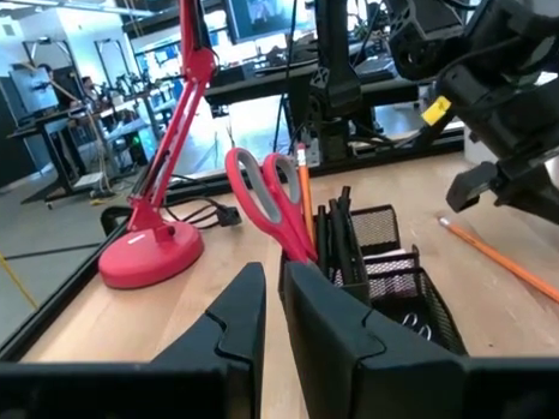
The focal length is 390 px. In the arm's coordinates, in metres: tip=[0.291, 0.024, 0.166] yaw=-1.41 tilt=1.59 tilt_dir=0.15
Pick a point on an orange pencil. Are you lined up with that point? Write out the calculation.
Orange pencil: at (541, 286)
Where the gripper would land, going straight down: below the image
Gap right in the image ≈ 0.206 m
Gap up in the image ≈ 0.176 m
Image right, in the arm's axes = (cos(yaw), sin(yaw)) = (cos(-1.41), sin(-1.41)) = (0.160, -0.987)
Image up, in the arm's axes = (-sin(yaw), cos(yaw)) = (0.987, 0.160)
Move = gap right × image right + gap up × image up = 0.206 × (0.160, -0.987) + 0.176 × (0.987, 0.160) = (0.207, -0.175) m
Goal = tip + move = (0.291, 0.024) + (0.207, -0.175) = (0.498, -0.151) m
Distance to move = √(0.207² + (-0.175)²) = 0.271 m
Lined up (within 0.02 m)? 0.271 ≥ 0.02, so no
